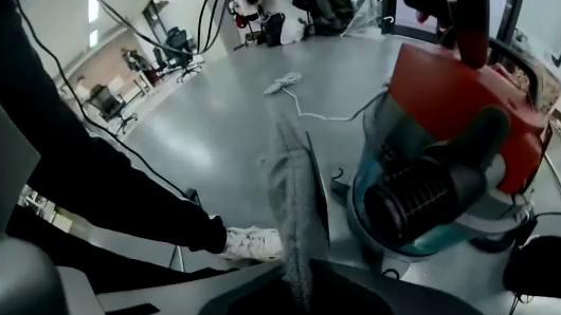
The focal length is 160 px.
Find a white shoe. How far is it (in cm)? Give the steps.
Position in the image: (250, 243)
Edges: (251, 258), (252, 227)
Apparent span = sqrt((252 - 251)^2 + (258 - 227)^2) = 31 px
Physical span: about 8.6 cm
Depth = focal length * physical span / apparent span = 160 * 8.6 / 31 = 44.4 cm
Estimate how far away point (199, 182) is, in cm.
68.4
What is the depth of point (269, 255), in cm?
41.2
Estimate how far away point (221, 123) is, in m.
0.91
